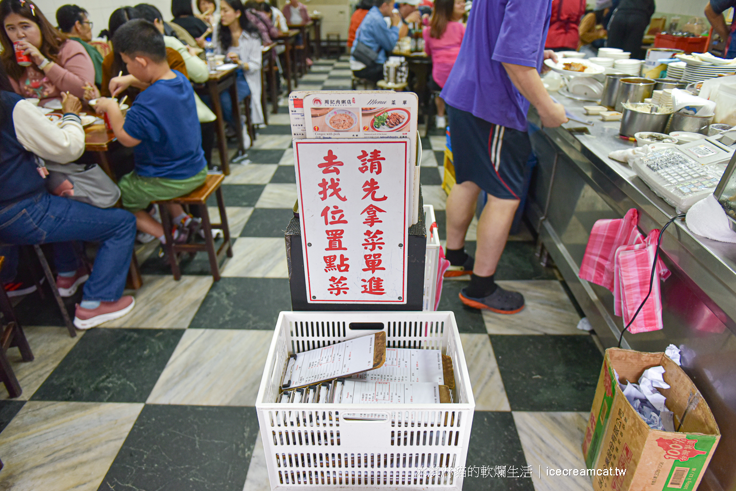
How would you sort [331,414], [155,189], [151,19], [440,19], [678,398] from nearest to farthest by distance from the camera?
[331,414], [678,398], [155,189], [151,19], [440,19]

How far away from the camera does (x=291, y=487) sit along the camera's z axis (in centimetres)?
102

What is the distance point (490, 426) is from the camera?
1494 mm

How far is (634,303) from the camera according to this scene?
1.30 metres

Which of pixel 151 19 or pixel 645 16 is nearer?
pixel 151 19

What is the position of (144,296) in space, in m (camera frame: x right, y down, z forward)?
(-1.11, 0.25, 2.17)

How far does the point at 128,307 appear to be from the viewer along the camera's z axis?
206 cm

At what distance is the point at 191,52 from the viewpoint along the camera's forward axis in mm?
3141

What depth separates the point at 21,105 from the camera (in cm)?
157

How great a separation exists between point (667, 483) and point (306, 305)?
0.97 m

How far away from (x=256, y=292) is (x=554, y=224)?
5.10ft

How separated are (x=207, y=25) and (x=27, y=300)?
364cm

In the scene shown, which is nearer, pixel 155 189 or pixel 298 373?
pixel 298 373

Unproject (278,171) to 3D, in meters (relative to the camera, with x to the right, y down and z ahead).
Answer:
(-0.74, -0.61, 3.60)

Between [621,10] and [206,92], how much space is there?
3.68 metres

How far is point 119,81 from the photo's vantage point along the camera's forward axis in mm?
2191

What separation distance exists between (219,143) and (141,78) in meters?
1.49

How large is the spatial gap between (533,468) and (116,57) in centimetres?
273

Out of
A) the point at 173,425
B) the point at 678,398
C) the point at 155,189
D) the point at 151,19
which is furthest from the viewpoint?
the point at 151,19

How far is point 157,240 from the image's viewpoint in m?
2.68

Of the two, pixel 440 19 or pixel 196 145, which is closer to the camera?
pixel 196 145

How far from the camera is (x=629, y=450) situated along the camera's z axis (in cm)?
106

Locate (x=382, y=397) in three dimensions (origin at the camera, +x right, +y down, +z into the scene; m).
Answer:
(0.03, 0.34, 0.99)
